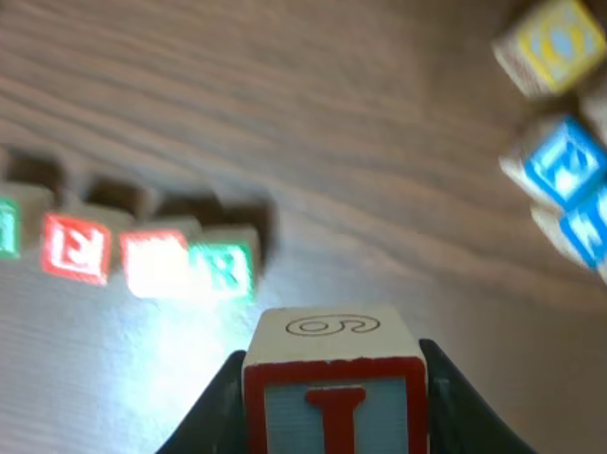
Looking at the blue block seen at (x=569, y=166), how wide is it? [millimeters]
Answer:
Roughly 32 mm.
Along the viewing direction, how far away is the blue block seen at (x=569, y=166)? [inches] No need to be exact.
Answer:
8 in or so.
